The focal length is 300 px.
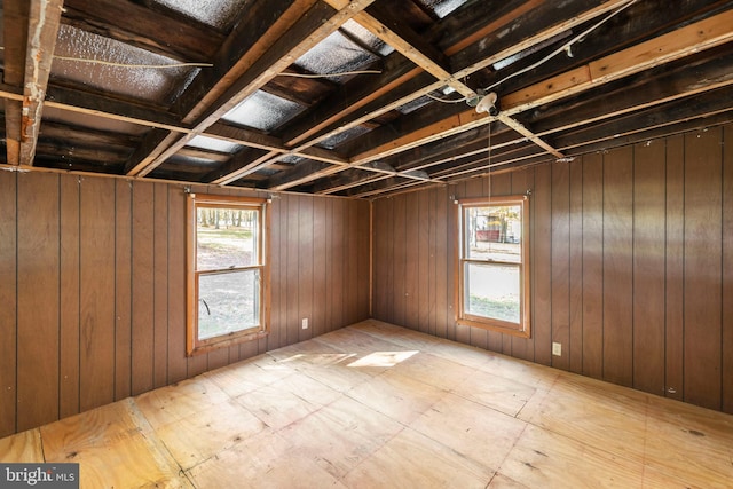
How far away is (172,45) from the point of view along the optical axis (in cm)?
119

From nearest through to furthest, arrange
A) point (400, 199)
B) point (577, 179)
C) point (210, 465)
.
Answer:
point (210, 465) → point (577, 179) → point (400, 199)

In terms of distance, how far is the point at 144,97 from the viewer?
1.54m

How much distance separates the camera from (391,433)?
222 cm

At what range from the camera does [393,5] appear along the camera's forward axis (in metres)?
1.12

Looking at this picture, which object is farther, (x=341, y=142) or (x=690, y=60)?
(x=341, y=142)

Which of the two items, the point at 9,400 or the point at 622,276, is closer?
the point at 9,400

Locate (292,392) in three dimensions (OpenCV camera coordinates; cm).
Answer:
(-68, 135, 278)

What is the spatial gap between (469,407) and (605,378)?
1.50 meters

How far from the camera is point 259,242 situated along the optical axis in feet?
12.0

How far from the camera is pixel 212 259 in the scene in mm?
3264

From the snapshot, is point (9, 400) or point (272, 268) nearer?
point (9, 400)

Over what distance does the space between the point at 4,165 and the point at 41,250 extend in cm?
64

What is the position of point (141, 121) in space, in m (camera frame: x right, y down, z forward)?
(-1.14, -0.62, 1.54)

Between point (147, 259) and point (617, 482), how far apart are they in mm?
3859

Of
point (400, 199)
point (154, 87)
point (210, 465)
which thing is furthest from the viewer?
point (400, 199)

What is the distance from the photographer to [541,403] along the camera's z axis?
2.58 m

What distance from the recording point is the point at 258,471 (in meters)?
1.88

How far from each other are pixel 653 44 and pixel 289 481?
9.46ft

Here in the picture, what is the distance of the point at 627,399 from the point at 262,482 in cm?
300

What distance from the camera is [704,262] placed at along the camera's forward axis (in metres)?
2.49

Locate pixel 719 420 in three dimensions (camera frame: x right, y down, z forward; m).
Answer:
(2.70, 1.35, 2.32)

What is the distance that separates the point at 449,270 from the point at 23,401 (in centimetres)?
413
